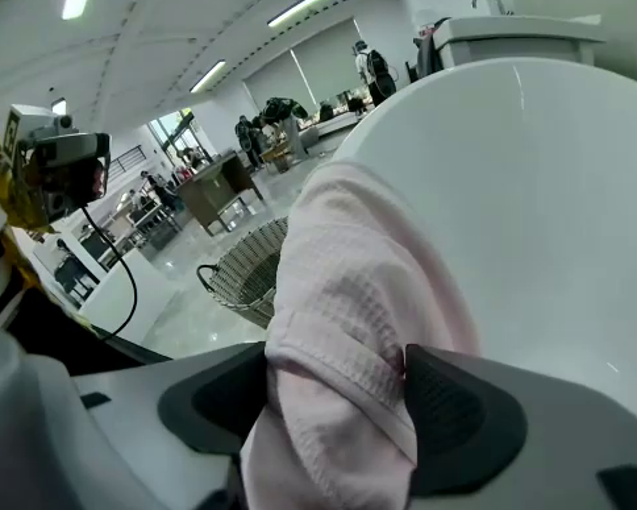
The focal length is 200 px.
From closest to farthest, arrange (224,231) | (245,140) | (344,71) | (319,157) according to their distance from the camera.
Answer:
(224,231)
(319,157)
(344,71)
(245,140)

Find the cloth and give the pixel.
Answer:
(346, 315)

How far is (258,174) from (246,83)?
2927mm

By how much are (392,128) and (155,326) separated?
7.237ft

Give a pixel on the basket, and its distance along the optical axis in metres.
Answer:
(249, 265), 0.806 metres

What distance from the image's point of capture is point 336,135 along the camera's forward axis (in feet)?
14.89

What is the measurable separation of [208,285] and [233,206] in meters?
2.92

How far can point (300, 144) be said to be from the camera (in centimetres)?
352.9

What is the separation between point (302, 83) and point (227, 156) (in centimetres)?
387.2

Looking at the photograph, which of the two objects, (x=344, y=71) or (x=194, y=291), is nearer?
(x=194, y=291)

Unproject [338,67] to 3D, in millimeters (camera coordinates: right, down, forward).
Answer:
(423, -4530, 3760)

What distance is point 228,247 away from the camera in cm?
198.0

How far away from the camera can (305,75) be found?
13.492 feet

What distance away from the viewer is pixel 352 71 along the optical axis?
3.74 m

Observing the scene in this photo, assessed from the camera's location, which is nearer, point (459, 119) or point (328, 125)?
point (459, 119)

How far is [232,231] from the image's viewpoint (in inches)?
90.86

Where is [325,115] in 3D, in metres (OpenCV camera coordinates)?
(0.150, -3.717, 4.682)

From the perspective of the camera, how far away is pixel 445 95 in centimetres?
21.6

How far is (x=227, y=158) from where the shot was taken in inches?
89.03
